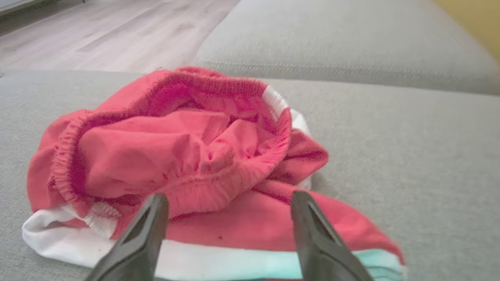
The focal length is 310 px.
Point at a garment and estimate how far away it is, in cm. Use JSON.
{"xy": [195, 138], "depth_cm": 14.9}
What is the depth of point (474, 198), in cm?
20.2
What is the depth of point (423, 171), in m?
0.223
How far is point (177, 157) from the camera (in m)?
0.145
